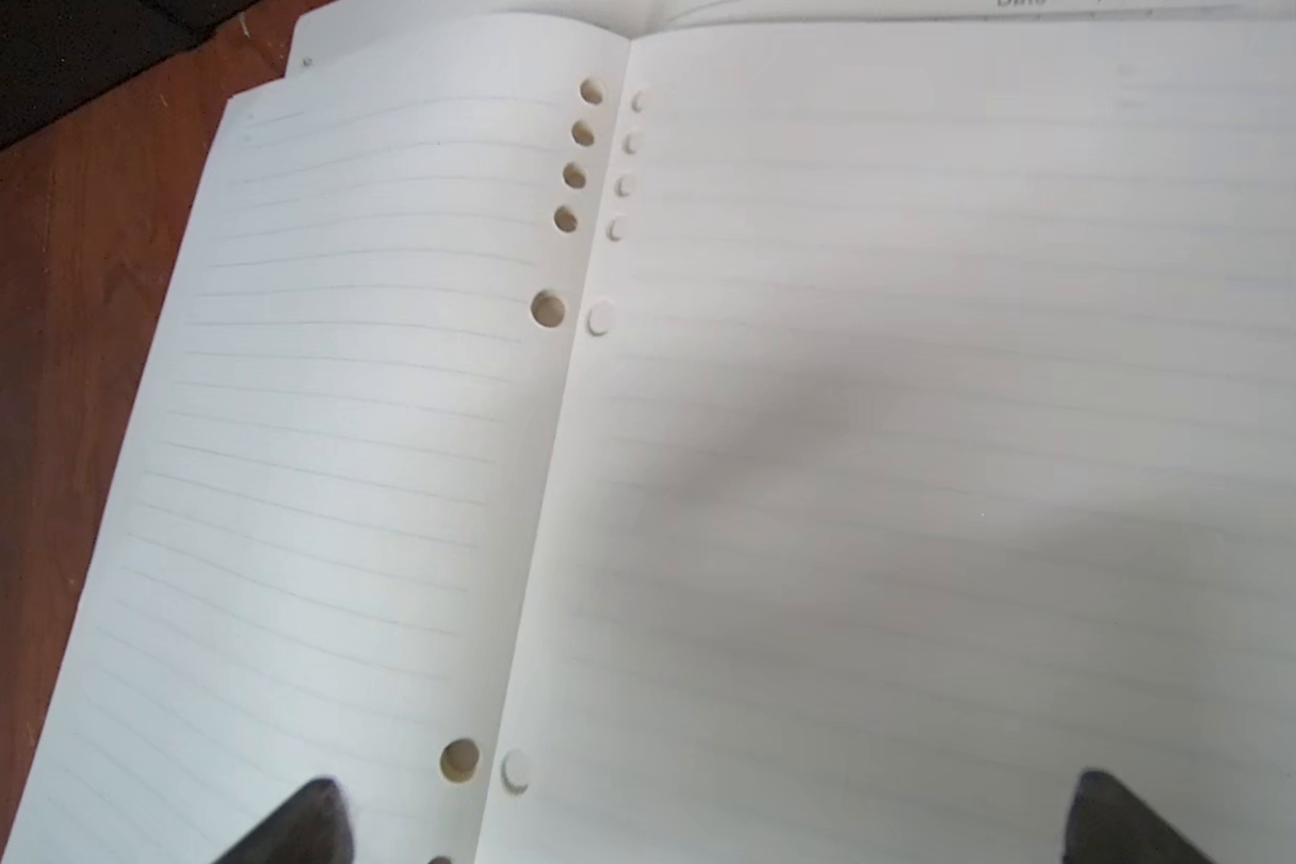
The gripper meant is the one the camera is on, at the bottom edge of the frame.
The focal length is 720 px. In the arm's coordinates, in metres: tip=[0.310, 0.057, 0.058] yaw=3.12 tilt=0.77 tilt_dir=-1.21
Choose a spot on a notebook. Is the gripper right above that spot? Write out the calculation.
Notebook: pixel (793, 428)
Going straight down, the gripper lands at: (792, 758)
Offset right in the image ≈ 0.002 m
Offset up in the image ≈ 0.057 m
Image right, in the arm's axes = (cos(yaw), sin(yaw)) = (cos(3.12), sin(3.12)) = (-1.000, 0.022)
Image up, in the arm's axes = (-sin(yaw), cos(yaw)) = (-0.022, -1.000)
Move = offset right · image right + offset up · image up = 0.002 · (-1.000, 0.022) + 0.057 · (-0.022, -1.000) = (-0.003, -0.057) m
New position = tip + move = (0.310, 0.057) + (-0.003, -0.057) = (0.307, 0.000) m
Distance to move = √((-0.003)² + (-0.057)²) = 0.057 m
Lined up (within 0.02 m)? 0.057 ≥ 0.02, so no
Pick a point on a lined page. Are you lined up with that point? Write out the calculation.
Lined page: pixel (992, 508)
Going straight down, the gripper lands at: (792, 758)
Offset right in the image ≈ 0.037 m
Offset up in the image ≈ 0.042 m
Image right, in the arm's axes = (cos(yaw), sin(yaw)) = (cos(3.12), sin(3.12)) = (-1.000, 0.022)
Image up, in the arm's axes = (-sin(yaw), cos(yaw)) = (-0.022, -1.000)
Move = offset right · image right + offset up · image up = 0.037 · (-1.000, 0.022) + 0.042 · (-0.022, -1.000) = (-0.038, -0.041) m
New position = tip + move = (0.310, 0.057) + (-0.038, -0.041) = (0.272, 0.016) m
Distance to move = √((-0.038)² + (-0.041)²) = 0.056 m
Lined up (within 0.02 m)? 0.056 ≥ 0.02, so no
